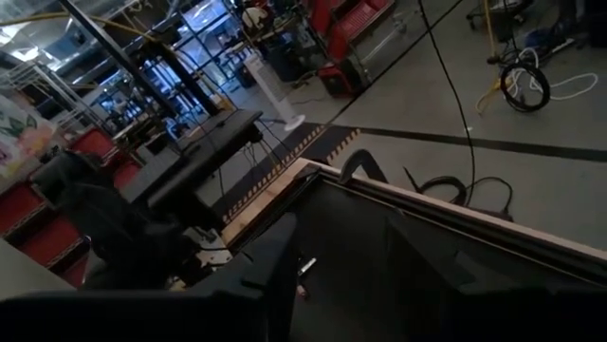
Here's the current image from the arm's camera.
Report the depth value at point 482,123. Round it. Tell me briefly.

Along the camera's viewing axis, point 482,123 is 1.9 meters out.

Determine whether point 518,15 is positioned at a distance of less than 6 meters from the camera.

yes

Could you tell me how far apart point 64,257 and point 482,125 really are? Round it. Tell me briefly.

In the real scene, point 64,257 and point 482,125 are separated by 2.7 meters, point to point.

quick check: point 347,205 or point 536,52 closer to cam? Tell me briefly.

Point 347,205 and point 536,52 differ in depth, and the closer of them is point 347,205.

